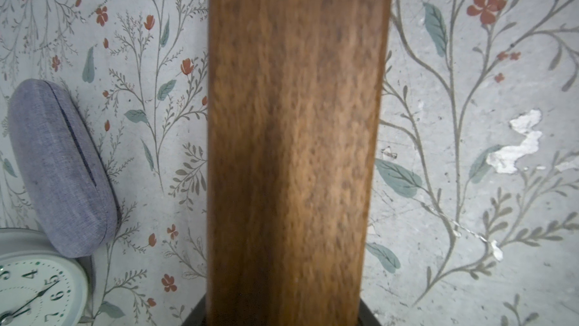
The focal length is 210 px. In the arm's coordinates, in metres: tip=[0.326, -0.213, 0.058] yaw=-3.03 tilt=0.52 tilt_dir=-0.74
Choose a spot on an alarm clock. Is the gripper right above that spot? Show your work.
Alarm clock: at (40, 282)
Where the gripper would land: (311, 251)
Error right in the image ≈ -0.214 m
Error up in the image ≈ -0.036 m
Image right, in the arm's axes = (cos(yaw), sin(yaw)) = (cos(-3.03), sin(-3.03)) = (-0.994, -0.111)
Image up, in the arm's axes = (-sin(yaw), cos(yaw)) = (0.111, -0.994)
Move = error right × image right + error up × image up = -0.214 × (-0.994, -0.111) + (-0.036) × (0.111, -0.994) = (0.209, 0.060) m
Target = tip + move = (0.326, -0.213) + (0.209, 0.060) = (0.535, -0.153) m
Length of the move = √(0.209² + 0.060²) = 0.217 m
Lined up (within 0.02 m)? 0.217 ≥ 0.02, so no
